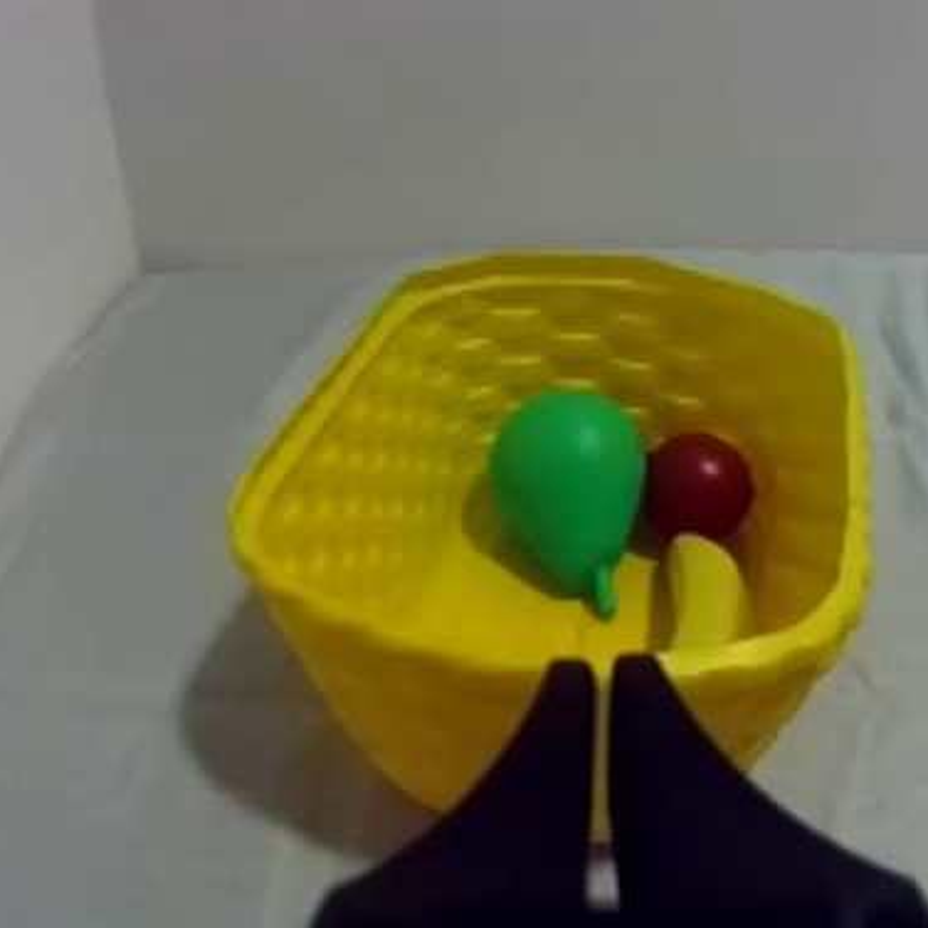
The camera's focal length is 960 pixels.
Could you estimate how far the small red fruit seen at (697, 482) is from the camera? 384 mm
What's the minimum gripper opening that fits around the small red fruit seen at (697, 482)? 44 mm
